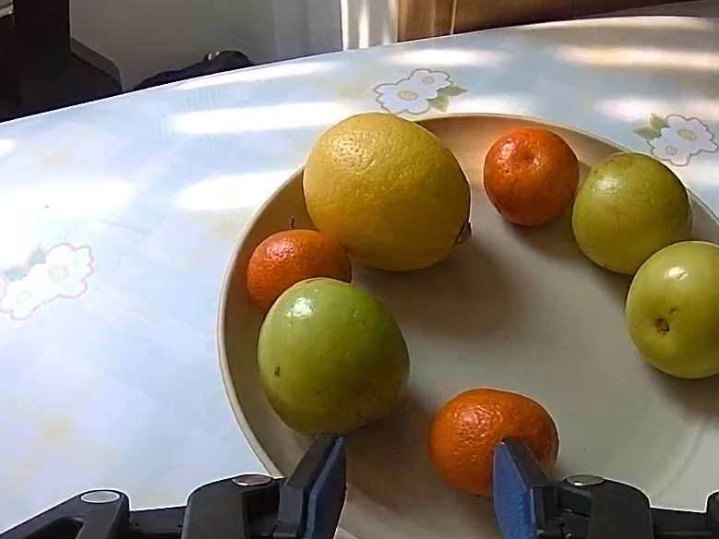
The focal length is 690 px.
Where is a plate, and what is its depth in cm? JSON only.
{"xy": [518, 314], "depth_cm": 25.6}
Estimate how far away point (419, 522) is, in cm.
20.4
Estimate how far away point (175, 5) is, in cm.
91.4
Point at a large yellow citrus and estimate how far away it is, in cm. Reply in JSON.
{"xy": [384, 185], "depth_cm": 22.8}
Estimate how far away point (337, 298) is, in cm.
20.1
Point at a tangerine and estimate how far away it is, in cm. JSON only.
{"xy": [466, 430], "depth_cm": 18.4}
